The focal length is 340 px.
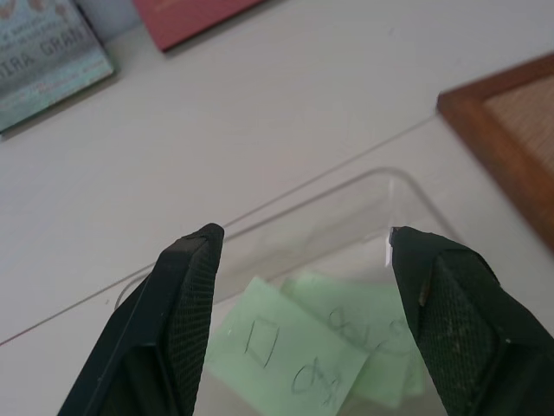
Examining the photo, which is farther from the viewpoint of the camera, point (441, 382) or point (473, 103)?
point (473, 103)

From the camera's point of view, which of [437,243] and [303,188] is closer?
[437,243]

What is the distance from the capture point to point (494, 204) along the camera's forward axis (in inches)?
7.12

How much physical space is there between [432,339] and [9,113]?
1.620 feet

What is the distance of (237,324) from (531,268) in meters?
0.141

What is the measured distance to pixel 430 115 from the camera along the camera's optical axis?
0.230 meters

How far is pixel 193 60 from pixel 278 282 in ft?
0.977

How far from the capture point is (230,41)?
1.252 feet

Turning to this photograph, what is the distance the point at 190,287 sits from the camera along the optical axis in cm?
7.2

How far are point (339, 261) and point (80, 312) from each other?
169 mm

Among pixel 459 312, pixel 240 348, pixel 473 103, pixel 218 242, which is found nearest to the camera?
pixel 459 312

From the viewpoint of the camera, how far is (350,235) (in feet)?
0.640

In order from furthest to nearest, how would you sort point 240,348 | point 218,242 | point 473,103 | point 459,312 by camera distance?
point 473,103, point 240,348, point 218,242, point 459,312

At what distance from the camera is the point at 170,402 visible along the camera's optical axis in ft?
0.212

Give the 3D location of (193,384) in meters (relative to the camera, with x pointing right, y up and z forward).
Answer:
(-0.018, -0.038, 0.074)

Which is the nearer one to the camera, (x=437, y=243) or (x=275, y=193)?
(x=437, y=243)

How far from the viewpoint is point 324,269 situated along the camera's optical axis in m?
0.188

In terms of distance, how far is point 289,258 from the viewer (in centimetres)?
19.8

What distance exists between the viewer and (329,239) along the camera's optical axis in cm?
19.7

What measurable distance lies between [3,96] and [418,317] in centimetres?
49.1

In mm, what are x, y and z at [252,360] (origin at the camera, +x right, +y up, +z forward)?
(-11, -68, 152)

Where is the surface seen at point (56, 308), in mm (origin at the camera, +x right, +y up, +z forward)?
(-149, -66, 228)

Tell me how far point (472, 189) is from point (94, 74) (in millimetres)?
412
